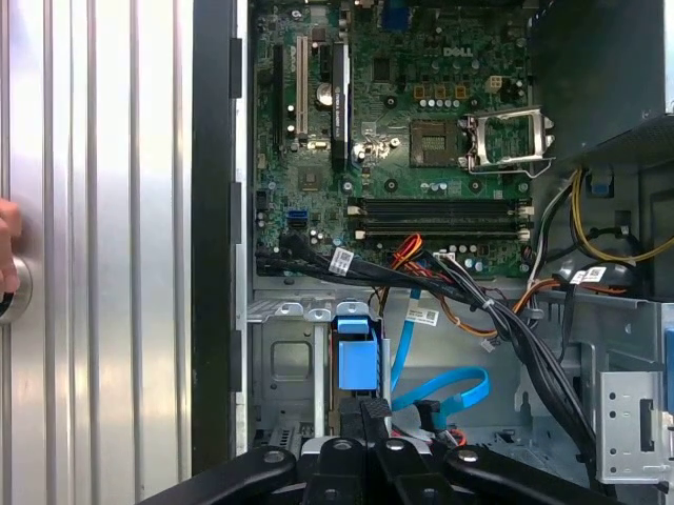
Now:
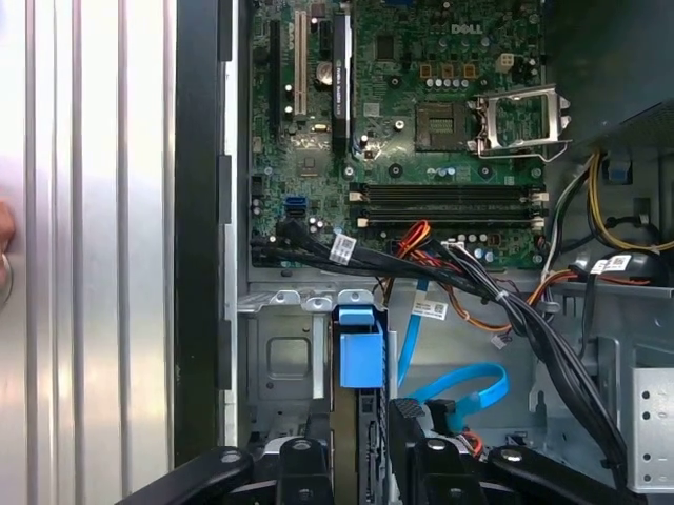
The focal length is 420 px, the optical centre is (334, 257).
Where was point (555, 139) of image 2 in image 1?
[540, 156]
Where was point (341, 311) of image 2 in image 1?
[340, 321]
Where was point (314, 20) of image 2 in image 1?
[314, 44]
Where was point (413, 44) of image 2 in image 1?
[408, 67]
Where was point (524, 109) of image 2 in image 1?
[512, 128]
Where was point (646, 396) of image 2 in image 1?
[612, 397]
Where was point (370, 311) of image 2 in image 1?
[365, 321]
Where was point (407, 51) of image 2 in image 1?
[402, 73]
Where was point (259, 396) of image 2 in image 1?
[263, 396]
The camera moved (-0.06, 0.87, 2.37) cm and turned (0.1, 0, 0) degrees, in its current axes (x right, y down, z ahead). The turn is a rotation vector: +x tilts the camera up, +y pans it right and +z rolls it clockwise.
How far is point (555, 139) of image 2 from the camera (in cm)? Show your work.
Match in image 1: (540, 156)
Lens distortion: small
Corrected for the turn = (540, 156) rotated by (-0.1, 0, 0) degrees = (540, 157)
Shift in y = 157 - 139 = 18 px
Pixels from centre = 157 - 257 = -100 px
Depth = (focal length * move down - pixels from centre * move ahead) / shift = (420 * 0.87 - (-100) * 2.37) / 18 = (365.4 - (-237)) / 18 = 602.4 / 18 = 33.5 cm
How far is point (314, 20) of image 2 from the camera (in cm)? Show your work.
Match in image 1: (314, 44)
Lens distortion: small
Corrected for the turn = (314, 44) rotated by (-0.1, 0, 0) degrees = (314, 45)
Shift in y = 45 - 20 = 25 px
Pixels from centre = 45 - 257 = -212 px
Depth = (focal length * move down - pixels from centre * move ahead) / shift = (420 * 0.87 - (-212) * 2.37) / 25 = (365.4 - (-502.44)) / 25 = 867.84 / 25 = 34.7 cm
